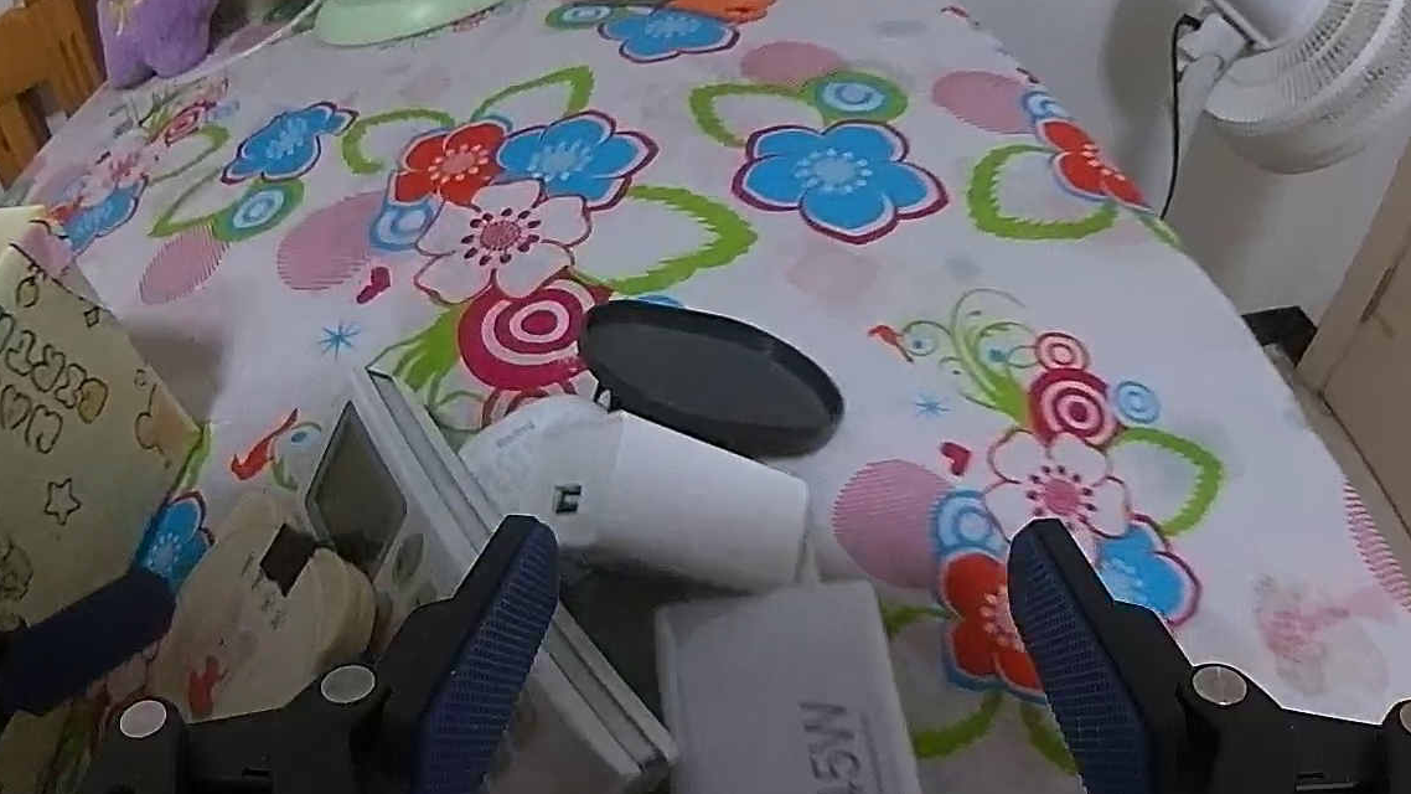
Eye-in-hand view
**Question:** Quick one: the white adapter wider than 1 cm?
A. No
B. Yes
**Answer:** B.

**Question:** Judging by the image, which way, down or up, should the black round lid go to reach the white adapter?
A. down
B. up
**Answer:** A.

